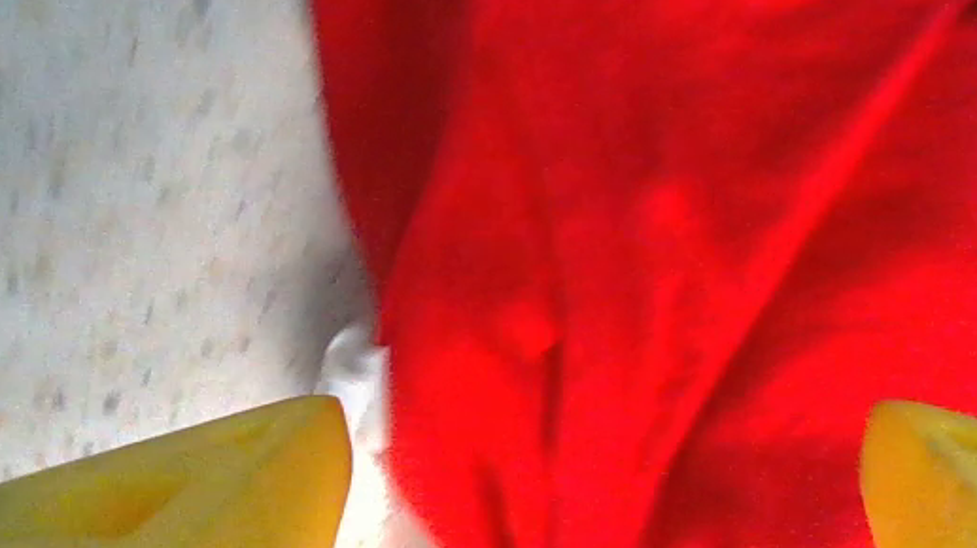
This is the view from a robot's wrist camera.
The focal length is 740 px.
> Which direction and how far sideways to align the fingertips with the red cloth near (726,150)? Report lengths in centimeters. Positive means right.
3.0
> i need the depth for the red cloth
Report lengths in centimeters.
18.2
